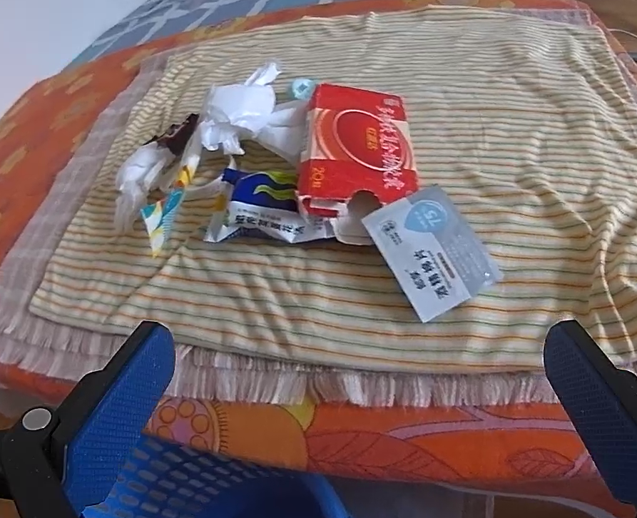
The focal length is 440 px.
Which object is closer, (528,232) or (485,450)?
(485,450)

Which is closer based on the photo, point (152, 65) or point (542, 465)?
point (542, 465)

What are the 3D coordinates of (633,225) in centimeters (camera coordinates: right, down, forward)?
(20.9, -1.5, 23.8)

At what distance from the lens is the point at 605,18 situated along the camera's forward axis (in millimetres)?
998

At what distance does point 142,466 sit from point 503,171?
0.397 m

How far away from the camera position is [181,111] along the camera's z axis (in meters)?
0.462

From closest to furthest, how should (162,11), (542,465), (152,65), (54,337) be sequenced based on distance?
1. (542,465)
2. (54,337)
3. (152,65)
4. (162,11)

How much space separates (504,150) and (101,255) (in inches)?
13.67

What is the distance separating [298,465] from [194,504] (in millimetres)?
286

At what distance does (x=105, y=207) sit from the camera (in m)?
0.392

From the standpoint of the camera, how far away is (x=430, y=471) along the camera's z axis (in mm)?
204

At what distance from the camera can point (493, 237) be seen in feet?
0.869

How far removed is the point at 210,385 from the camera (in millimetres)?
262

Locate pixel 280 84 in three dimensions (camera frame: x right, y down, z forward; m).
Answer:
(-0.043, -0.186, 0.446)

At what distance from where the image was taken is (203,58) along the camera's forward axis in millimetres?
544

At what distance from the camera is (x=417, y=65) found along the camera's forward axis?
16.31 inches

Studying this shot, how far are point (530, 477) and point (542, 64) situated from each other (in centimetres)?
37.5

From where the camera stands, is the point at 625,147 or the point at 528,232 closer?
the point at 528,232

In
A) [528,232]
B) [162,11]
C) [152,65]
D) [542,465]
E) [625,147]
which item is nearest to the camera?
[542,465]

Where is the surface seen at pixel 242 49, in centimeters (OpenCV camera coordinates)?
(-10.7, -27.4, 53.1)

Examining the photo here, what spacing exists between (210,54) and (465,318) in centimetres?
49.7

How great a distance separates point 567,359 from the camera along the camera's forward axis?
9.0 cm

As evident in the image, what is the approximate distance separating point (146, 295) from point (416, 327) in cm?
19.5
